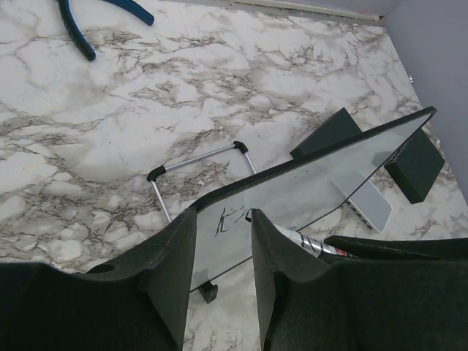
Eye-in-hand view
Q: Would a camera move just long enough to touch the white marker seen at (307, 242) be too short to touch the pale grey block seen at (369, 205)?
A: Yes.
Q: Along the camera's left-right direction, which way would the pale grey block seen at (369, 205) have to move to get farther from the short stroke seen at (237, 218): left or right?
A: Right.
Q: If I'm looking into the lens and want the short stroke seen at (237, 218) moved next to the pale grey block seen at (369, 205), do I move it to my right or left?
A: Left.
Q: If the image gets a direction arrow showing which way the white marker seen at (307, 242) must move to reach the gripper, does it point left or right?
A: Left.
